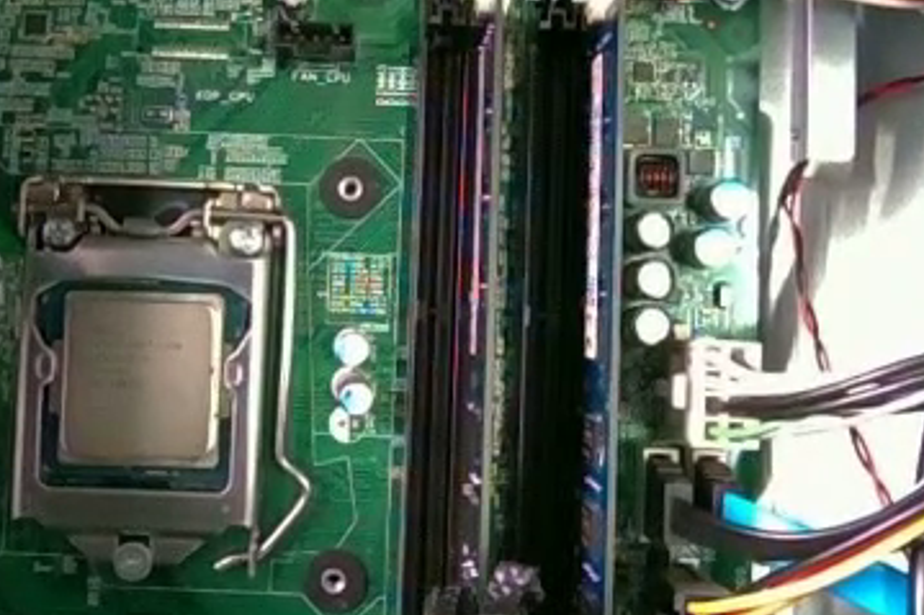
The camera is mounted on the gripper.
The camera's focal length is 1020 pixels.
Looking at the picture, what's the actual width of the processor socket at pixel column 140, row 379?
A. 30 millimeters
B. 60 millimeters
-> A.
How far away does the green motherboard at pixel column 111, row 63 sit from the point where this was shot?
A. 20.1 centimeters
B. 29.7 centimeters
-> A.
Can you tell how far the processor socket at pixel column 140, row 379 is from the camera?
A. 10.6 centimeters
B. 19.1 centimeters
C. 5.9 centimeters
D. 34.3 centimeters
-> B.
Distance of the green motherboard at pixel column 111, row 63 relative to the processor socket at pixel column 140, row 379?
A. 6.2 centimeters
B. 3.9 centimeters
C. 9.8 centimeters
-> A.
